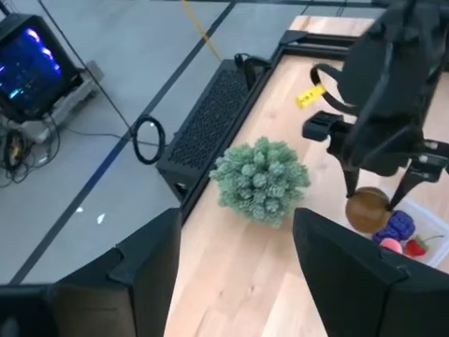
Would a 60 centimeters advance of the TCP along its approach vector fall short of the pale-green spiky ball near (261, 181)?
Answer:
no
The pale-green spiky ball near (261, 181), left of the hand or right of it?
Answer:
right
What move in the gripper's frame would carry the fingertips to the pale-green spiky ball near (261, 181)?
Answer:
right: 6.1 centimeters; down: 10.9 centimeters; forward: 31.6 centimeters
